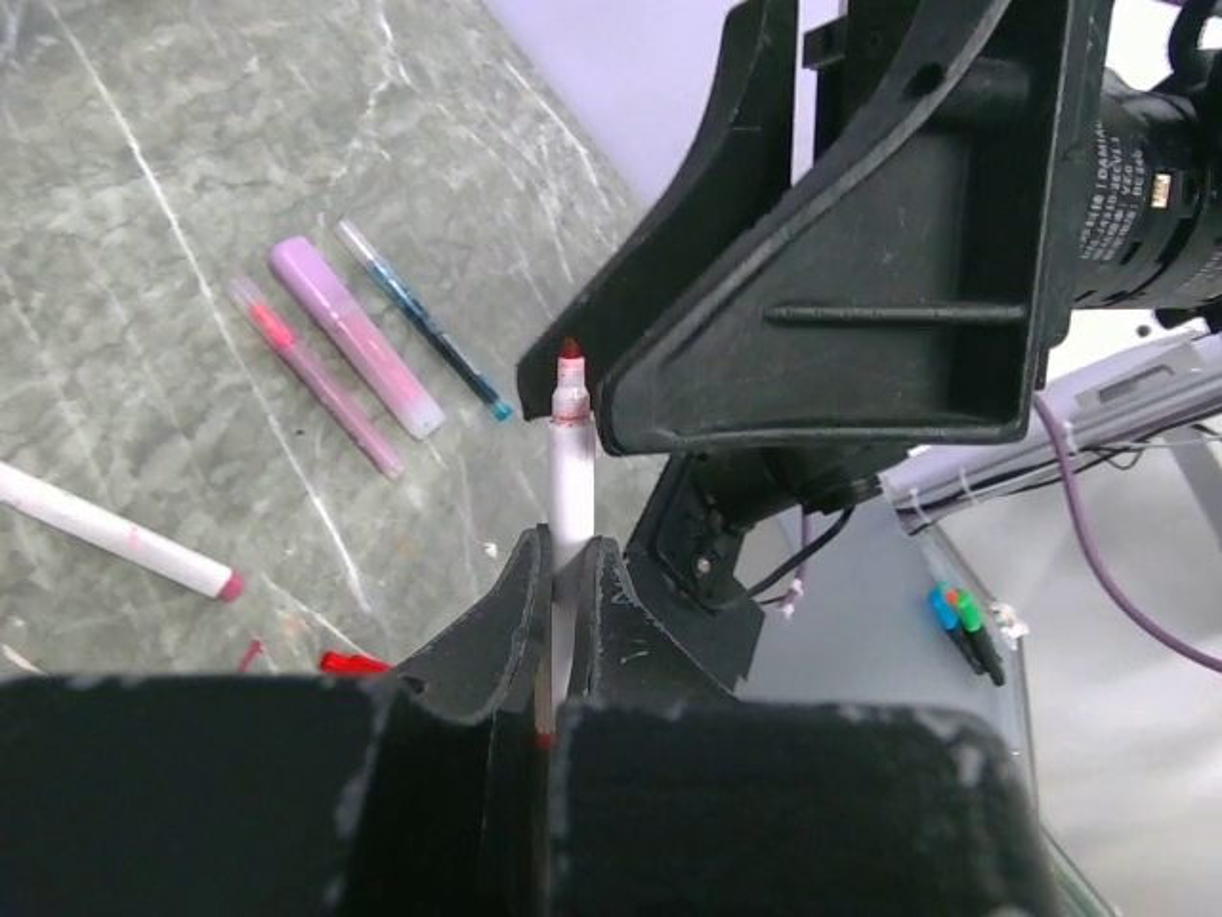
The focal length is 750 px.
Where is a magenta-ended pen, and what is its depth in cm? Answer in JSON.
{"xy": [298, 266], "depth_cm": 36.6}
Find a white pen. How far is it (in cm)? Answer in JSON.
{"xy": [35, 497], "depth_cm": 25.8}
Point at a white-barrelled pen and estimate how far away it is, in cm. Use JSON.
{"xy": [569, 430], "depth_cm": 13.6}
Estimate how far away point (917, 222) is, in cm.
13.7
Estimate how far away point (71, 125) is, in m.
0.33
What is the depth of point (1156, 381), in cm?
69.3
